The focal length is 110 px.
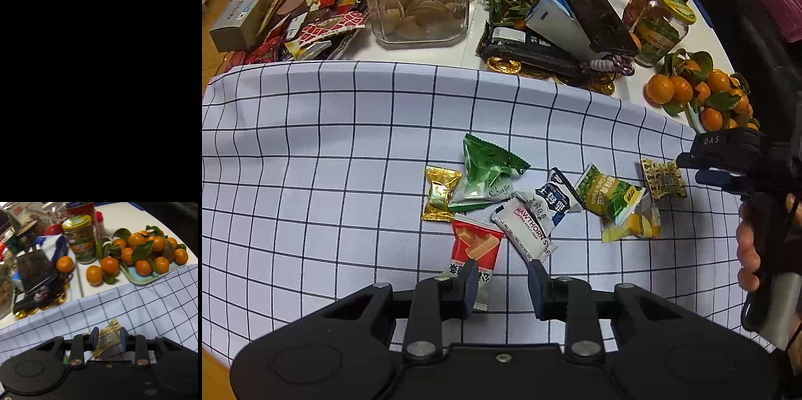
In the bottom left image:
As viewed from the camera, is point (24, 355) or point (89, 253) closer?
point (24, 355)

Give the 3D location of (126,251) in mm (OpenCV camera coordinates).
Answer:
(60, -112, 236)

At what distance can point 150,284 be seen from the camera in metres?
0.24

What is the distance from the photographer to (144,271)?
9.05 inches

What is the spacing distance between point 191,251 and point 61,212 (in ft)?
1.77

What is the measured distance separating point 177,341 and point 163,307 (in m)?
0.08

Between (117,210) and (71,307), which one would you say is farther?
(117,210)

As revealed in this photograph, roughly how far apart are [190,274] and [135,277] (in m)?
0.16

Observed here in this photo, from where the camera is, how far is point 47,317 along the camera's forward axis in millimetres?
219

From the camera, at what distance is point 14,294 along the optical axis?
277 mm

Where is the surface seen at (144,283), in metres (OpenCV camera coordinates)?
(0.096, -0.038, 0.227)

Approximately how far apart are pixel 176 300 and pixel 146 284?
7.9 cm

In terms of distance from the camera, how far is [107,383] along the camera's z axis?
1.65 inches

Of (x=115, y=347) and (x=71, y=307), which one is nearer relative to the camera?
(x=115, y=347)

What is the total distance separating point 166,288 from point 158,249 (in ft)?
0.30

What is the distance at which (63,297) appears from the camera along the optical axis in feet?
0.83

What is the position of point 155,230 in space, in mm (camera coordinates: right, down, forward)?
(121, -159, 193)

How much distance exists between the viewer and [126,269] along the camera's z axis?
24.4 centimetres

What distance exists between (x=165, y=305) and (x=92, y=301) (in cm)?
15.5

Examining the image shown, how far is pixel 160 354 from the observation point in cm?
6.3

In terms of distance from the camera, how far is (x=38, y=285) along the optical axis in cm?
19.6

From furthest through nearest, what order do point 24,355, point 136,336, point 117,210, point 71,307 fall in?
point 117,210 > point 71,307 > point 136,336 > point 24,355

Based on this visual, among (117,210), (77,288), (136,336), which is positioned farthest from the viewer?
(117,210)
